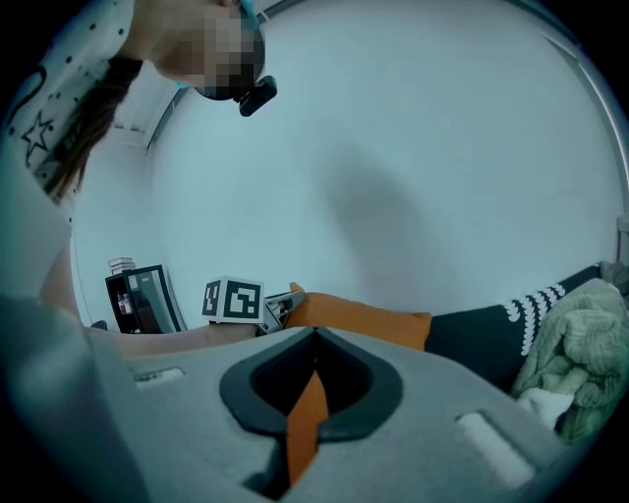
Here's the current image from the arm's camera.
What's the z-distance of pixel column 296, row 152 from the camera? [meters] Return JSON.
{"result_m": 0.429}
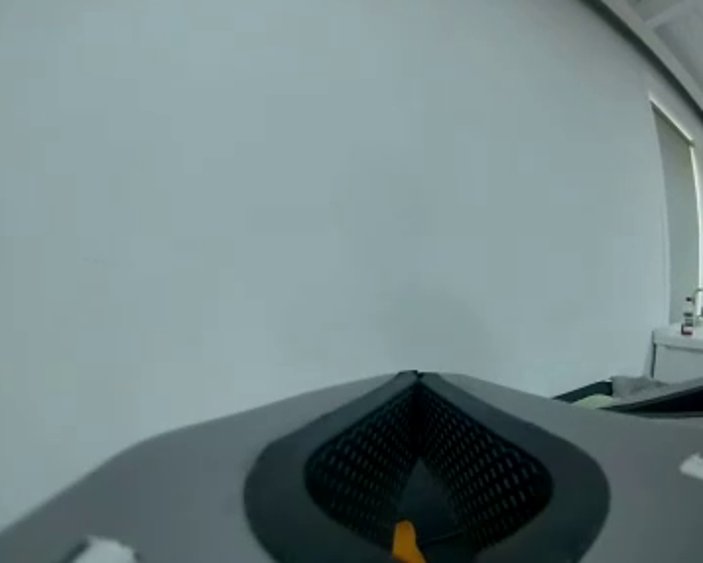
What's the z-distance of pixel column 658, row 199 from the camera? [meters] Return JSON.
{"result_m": 1.028}
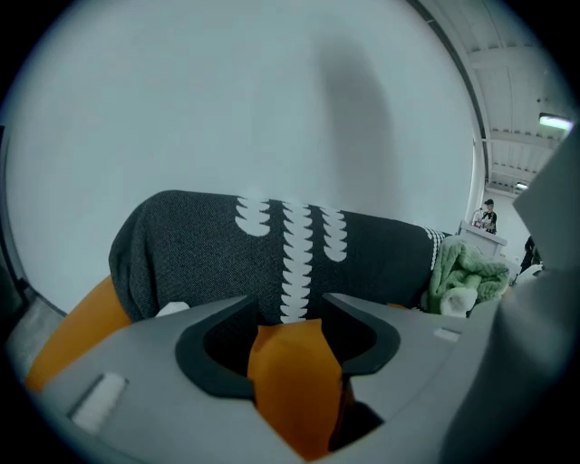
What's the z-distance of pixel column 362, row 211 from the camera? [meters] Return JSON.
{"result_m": 0.307}
